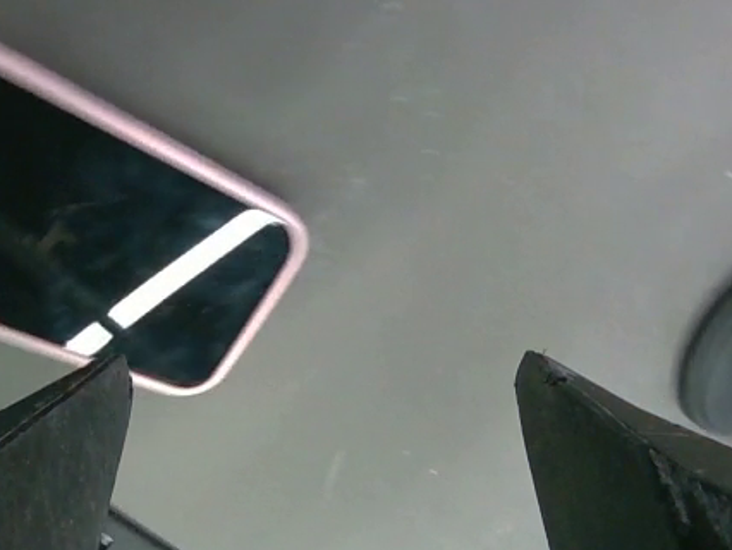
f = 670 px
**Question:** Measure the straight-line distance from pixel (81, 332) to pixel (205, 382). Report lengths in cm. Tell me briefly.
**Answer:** Just about 4.6 centimetres.

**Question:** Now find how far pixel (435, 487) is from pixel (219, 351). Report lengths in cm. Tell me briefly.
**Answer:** 14.3 centimetres or so.

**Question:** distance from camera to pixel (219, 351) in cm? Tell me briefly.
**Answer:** I'd say 22.5 centimetres.

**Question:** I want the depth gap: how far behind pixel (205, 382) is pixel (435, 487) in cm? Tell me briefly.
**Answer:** Estimated 8.8 centimetres.

